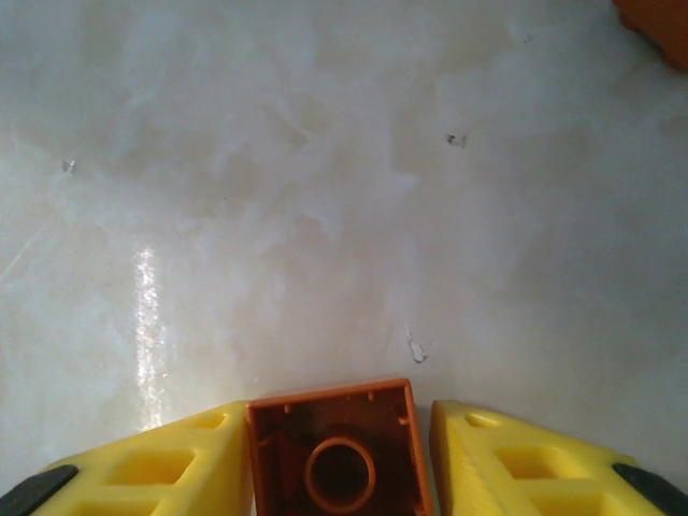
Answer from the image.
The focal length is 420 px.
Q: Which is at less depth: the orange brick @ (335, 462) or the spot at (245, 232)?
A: The orange brick @ (335, 462) is in front.
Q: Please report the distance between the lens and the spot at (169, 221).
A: Looks like 0.112 m.
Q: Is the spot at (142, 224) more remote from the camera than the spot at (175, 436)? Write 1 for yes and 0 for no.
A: 1
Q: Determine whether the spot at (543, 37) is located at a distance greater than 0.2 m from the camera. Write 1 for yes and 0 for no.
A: 0
